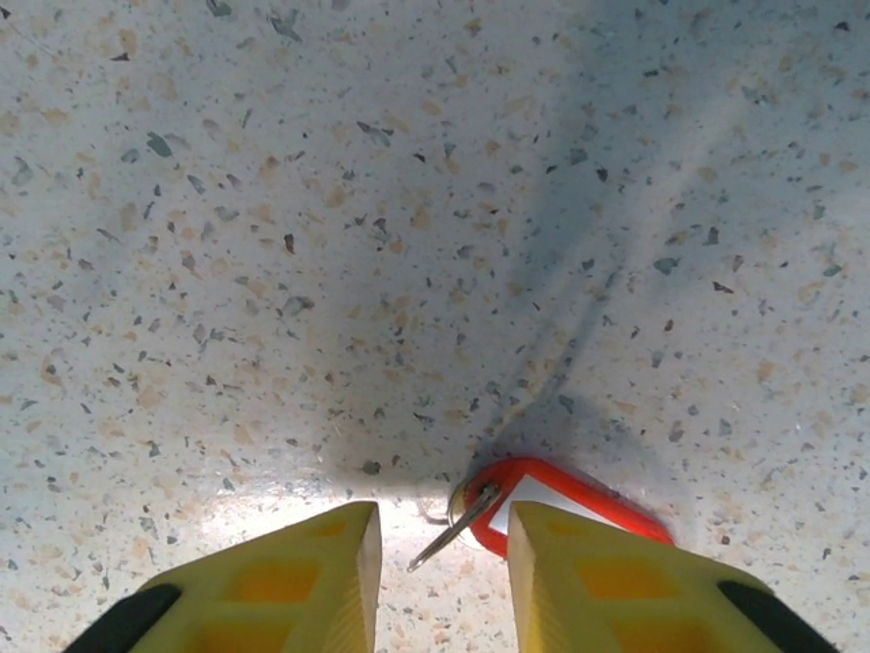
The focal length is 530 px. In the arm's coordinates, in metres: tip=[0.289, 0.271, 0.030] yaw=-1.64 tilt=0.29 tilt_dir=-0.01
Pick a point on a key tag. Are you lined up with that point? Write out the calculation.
Key tag: pixel (524, 479)
Spot straight below the gripper: (446, 483)
Error right in the picture ≈ 0.016 m
Error up in the picture ≈ 0.002 m
Picture right, in the arm's axes = (cos(yaw), sin(yaw)) = (cos(-1.64), sin(-1.64)) = (-0.069, -0.998)
Picture up, in the arm's axes = (-sin(yaw), cos(yaw)) = (0.998, -0.069)
Move = error right × picture right + error up × picture up = 0.016 × (-0.069, -0.998) + 0.002 × (0.998, -0.069) = (0.001, -0.016) m
New position = tip + move = (0.289, 0.271) + (0.001, -0.016) = (0.290, 0.255) m
Length of the move = √(0.001² + (-0.016)²) = 0.016 m
Lined up (within 0.02 m)? 0.016 < 0.02, so yes
